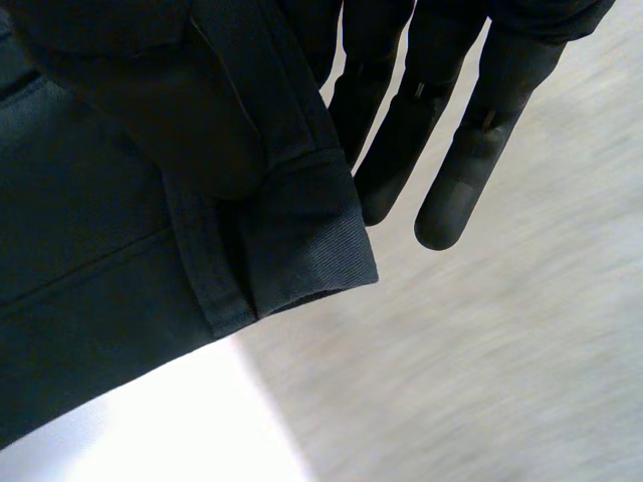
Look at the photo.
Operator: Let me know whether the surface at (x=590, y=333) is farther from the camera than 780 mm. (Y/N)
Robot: N
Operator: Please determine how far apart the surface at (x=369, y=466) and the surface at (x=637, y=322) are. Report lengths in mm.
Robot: 411 mm
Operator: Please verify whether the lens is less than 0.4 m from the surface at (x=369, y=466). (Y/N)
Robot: N
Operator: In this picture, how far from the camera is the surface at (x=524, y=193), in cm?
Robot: 52.1 cm
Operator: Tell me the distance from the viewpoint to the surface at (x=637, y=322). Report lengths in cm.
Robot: 50.1 cm
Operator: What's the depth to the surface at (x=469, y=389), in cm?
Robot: 54.6 cm
